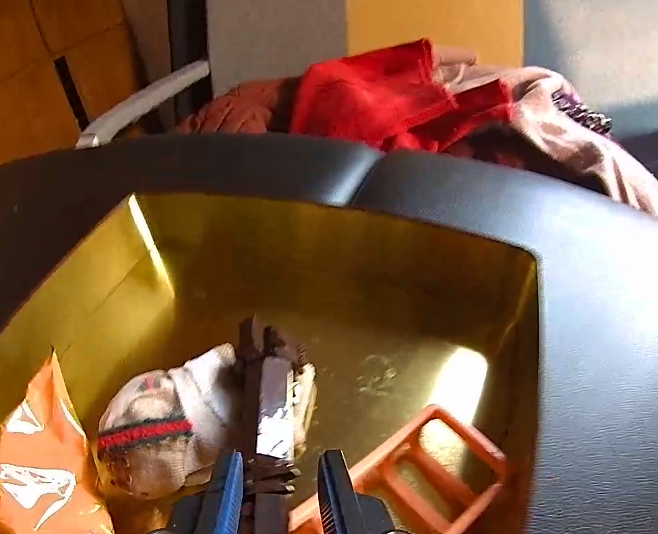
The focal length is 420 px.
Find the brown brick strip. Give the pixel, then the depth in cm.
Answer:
(269,420), 13.8 cm

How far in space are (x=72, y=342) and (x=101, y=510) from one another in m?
0.155

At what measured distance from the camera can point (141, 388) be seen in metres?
0.158

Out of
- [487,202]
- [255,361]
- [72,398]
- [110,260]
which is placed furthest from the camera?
[487,202]

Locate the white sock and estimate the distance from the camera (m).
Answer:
(171,427), 0.146 m

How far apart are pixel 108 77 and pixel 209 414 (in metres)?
1.481

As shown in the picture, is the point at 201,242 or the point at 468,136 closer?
the point at 201,242

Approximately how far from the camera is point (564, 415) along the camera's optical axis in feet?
0.632

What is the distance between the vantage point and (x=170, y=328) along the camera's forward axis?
0.251 m

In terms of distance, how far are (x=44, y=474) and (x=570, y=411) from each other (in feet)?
0.847

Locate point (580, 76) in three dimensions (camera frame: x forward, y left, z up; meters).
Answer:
(0.695, -0.535, 0.431)

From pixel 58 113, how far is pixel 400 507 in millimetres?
1392

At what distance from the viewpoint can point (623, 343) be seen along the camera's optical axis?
0.228 meters

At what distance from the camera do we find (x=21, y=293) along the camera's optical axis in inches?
12.35

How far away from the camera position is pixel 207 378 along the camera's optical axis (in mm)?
167

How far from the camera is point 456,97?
557 millimetres

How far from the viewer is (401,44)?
0.740m

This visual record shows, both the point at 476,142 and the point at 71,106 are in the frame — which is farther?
the point at 71,106

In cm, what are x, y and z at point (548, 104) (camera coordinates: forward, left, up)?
(51.5, -32.2, 25.3)

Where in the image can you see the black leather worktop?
(650, 366)
